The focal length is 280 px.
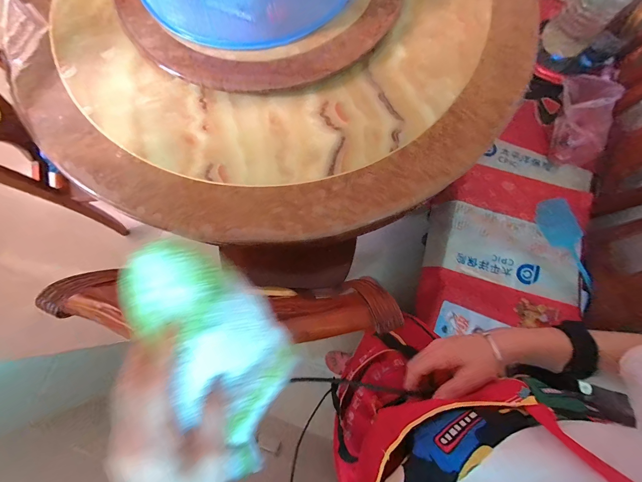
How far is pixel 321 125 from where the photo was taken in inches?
26.91

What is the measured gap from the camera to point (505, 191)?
973 mm

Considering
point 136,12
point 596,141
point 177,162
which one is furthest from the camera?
point 596,141

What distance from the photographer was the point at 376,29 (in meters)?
0.698

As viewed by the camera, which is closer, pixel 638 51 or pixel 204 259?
pixel 204 259

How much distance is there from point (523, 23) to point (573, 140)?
0.453 metres

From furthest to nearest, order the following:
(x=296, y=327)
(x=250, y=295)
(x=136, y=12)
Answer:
(x=136, y=12) > (x=296, y=327) > (x=250, y=295)

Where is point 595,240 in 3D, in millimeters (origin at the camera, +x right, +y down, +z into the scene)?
(1067, -1, 1091)

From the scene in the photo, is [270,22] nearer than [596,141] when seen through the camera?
Yes

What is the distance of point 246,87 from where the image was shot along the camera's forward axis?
2.158ft

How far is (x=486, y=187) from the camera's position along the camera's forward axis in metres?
0.974

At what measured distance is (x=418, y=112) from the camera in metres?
0.701

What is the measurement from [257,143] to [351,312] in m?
0.483

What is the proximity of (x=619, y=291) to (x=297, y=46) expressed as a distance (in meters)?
1.155

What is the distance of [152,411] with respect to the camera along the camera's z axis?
18.1 centimetres

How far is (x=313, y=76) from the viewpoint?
681 millimetres

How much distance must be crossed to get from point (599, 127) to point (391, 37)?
752 millimetres

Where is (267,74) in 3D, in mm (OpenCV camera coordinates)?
(-125, -390, 656)

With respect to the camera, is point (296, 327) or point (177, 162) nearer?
point (296, 327)

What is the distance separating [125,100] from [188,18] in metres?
0.252

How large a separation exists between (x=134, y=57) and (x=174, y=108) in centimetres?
22.3

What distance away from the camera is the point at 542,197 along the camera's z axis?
3.291 feet

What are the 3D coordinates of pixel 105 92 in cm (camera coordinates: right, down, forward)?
(-54.7, -37.6, 71.2)
